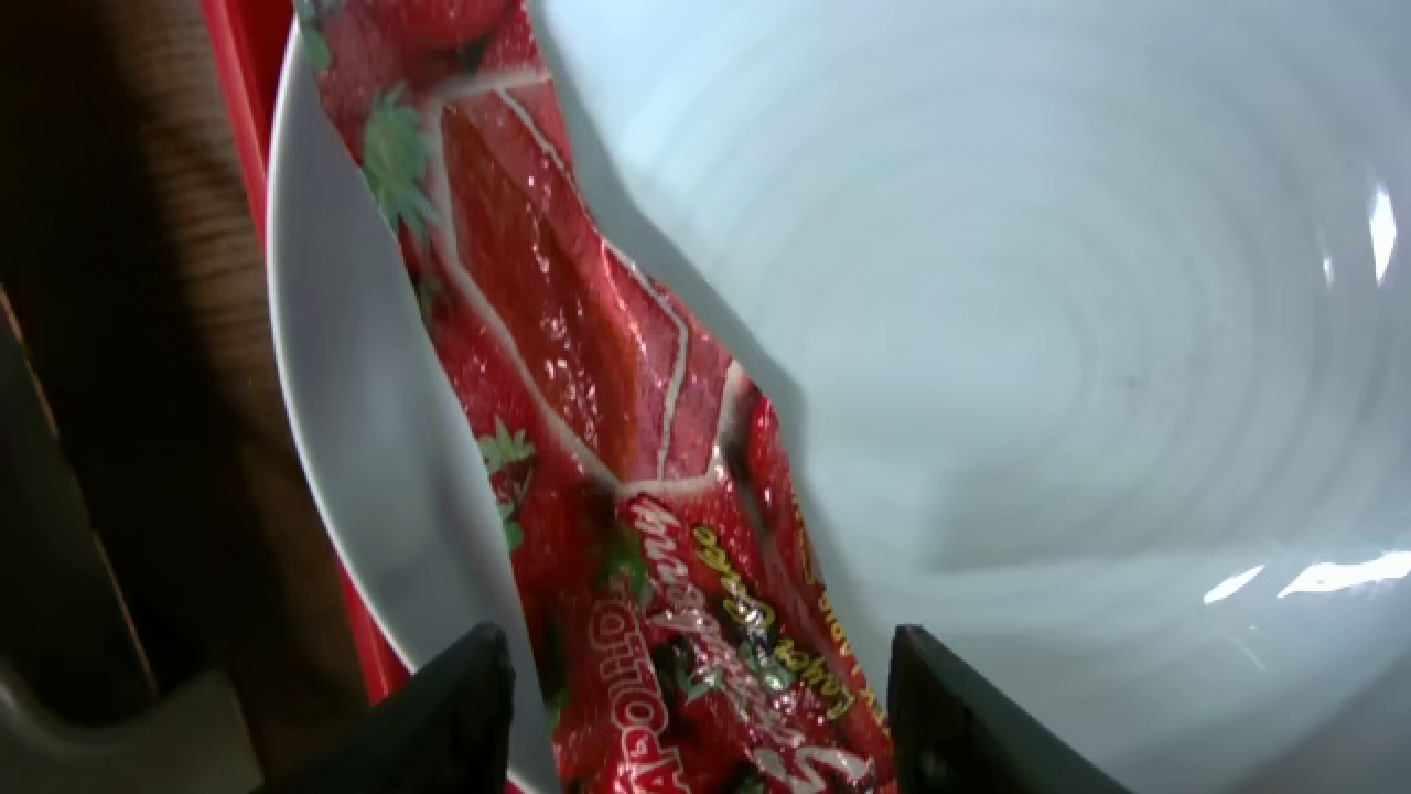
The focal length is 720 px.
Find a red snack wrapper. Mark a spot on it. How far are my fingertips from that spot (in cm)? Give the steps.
Where the fingertips would meet: at (697, 658), depth ≈ 9.5 cm
Red snack wrapper: at (702, 684), depth ≈ 10.4 cm
Forward = object depth − fingertip depth = 10.4 − 9.5 = 0.9 cm
Right of the fingertips ≈ 0.1 cm
Down from the fingertips ≈ 0.7 cm
Distance = √(forward² + right² + down²) = √(0.9² + 0.1² + 0.7²) = 1.1 cm
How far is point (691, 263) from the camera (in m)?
0.107
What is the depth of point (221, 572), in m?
0.137
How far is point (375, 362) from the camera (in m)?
0.100
